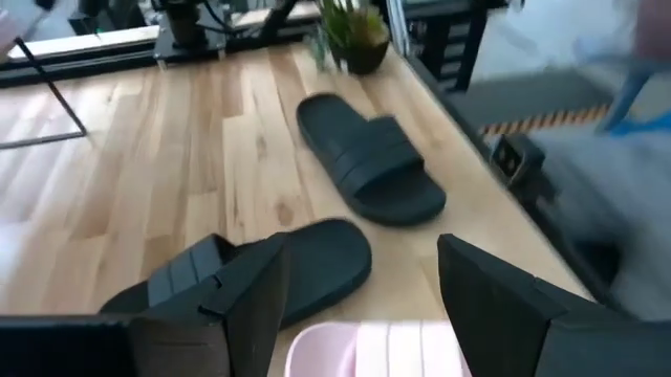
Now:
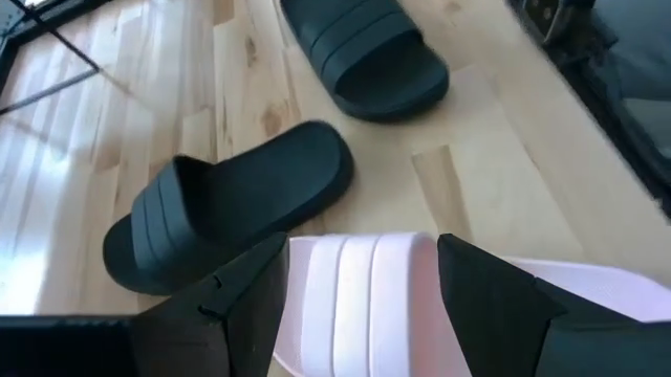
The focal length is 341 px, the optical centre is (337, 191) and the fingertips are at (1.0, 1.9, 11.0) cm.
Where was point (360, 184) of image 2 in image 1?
[373, 278]
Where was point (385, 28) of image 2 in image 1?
[398, 153]
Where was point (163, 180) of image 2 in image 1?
[195, 257]
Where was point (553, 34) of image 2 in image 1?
[515, 179]
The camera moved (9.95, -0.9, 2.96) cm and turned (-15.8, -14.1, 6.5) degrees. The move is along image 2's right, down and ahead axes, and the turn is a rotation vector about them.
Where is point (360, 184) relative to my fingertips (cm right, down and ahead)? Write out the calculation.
Match in image 1: (373, 278)
Lens distortion: small
Without the rotation = (373, 278) rotated by (15.8, 14.1, -6.5) degrees = (465, 175)
Disparity in x = 465 - 360 = 105 px
Pixels from centre = 465 - 337 = 128 px
Depth = (focal length * move right - pixels from centre * move ahead) / disparity = (341 * 9.95 - 128 * 2.96) / 105 = (3392.95 - 378.88) / 105 = 3014.07 / 105 = 28.7 cm
Right of the camera = (x - centre x) * depth / focal length = (360 - 337) * 28.7 / 341 = 1.9 cm
Down from the camera = (y - centre y) * depth / focal length = (184 - 191) * 28.7 / 341 = -0.6 cm
Offset = (right, down, depth) - fingertips = (1.9, -0.6, 28.7) - (1.0, 1.9, 11.0) = (0.9, -2.5, 17.7) cm
Between the fingers? no
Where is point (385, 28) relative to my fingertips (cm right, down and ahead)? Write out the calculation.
Match in image 1: (398, 153)
Lens distortion: small
Without the rotation = (398, 153) rotated by (15.8, 14.1, -6.5) degrees = (488, 31)
Disparity in x = 488 - 385 = 103 px
Pixels from centre = 488 - 337 = 151 px
Depth = (focal length * move right - pixels from centre * move ahead) / disparity = (341 * 9.95 - 151 * 2.96) / 103 = (3392.95 - 446.96) / 103 = 2945.99 / 103 = 28.6 cm
Right of the camera = (x - centre x) * depth / focal length = (385 - 337) * 28.6 / 341 = 4.0 cm
Down from the camera = (y - centre y) * depth / focal length = (28 - 191) * 28.6 / 341 = -13.7 cm
Offset = (right, down, depth) - fingertips = (4.0, -13.7, 28.6) - (1.0, 1.9, 11.0) = (3.0, -15.6, 17.6) cm
Between the fingers? no
